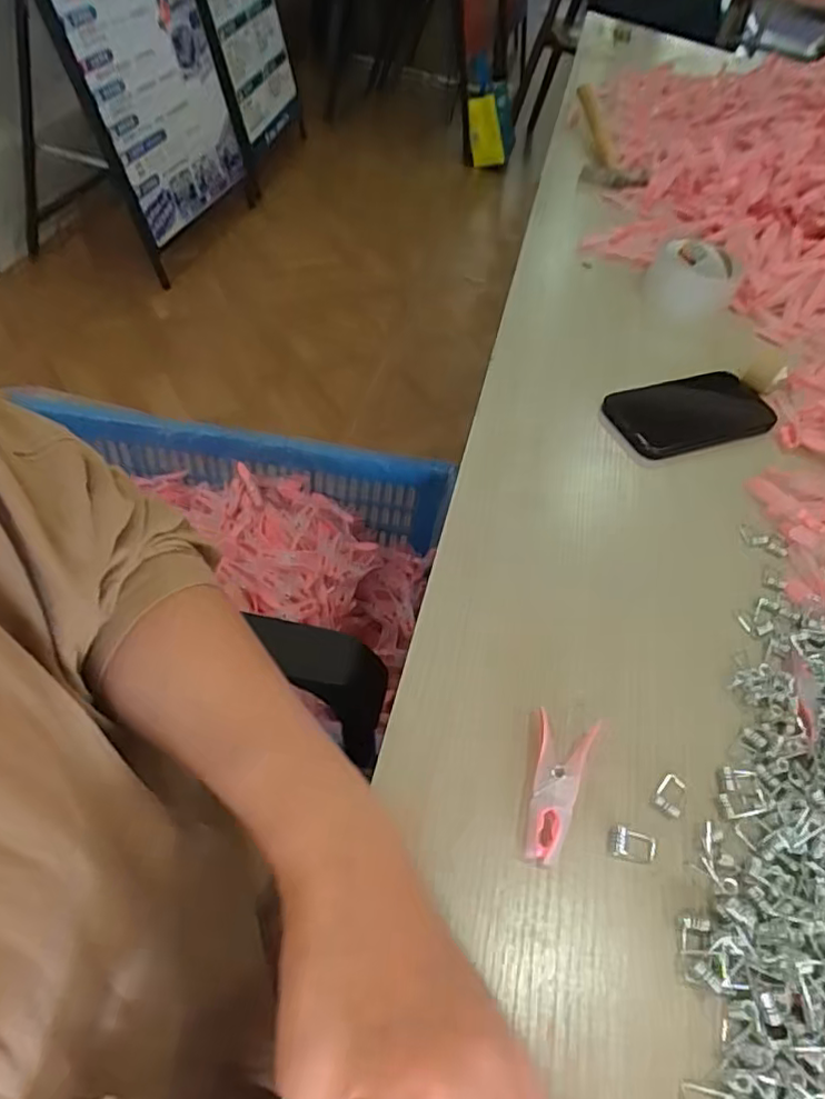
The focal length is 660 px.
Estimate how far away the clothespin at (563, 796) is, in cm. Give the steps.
Edge pixels: (588, 729), (551, 865)
Real span ≈ 7.2 cm
Span in the image = sqrt((588 - 551)^2 + (865 - 729)^2) = 141 px
Distance from the camera = focal length * real span / span in the image = 660 * 7.2 / 141 = 33.7 cm
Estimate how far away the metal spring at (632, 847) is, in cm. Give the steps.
Edge pixels: (608, 837), (655, 855)
Real span ≈ 2.6 cm
Span in the image = sqrt((655 - 608)^2 + (855 - 837)^2) = 50 px
Distance from the camera = focal length * real span / span in the image = 660 * 2.6 / 50 = 34.3 cm
